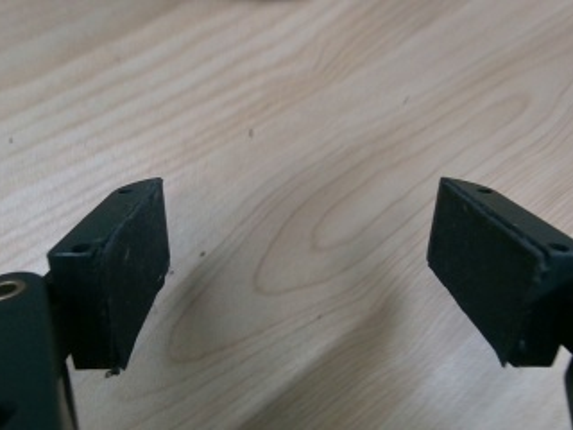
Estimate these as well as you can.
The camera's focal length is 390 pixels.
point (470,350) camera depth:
4 inches
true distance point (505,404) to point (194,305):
3 inches
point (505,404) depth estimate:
4 inches
